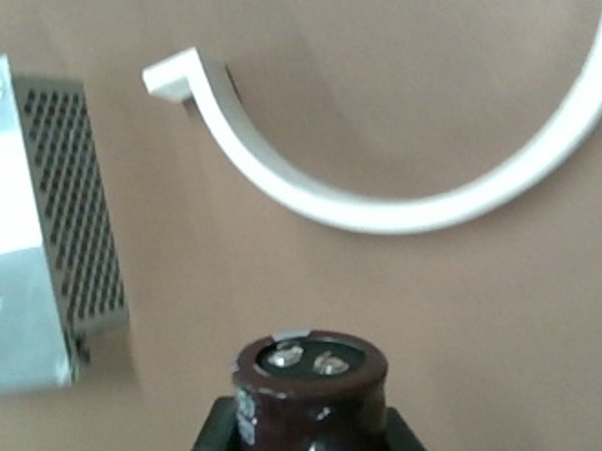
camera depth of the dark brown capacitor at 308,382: 12.7 centimeters
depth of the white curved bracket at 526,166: 21.3 centimeters
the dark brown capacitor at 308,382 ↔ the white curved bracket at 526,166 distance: 11.9 centimeters
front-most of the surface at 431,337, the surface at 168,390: the surface at 431,337
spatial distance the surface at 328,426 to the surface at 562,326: 13.6 centimeters
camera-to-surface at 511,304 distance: 24.0 centimeters
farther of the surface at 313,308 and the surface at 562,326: the surface at 313,308
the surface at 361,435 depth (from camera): 12.8 centimeters
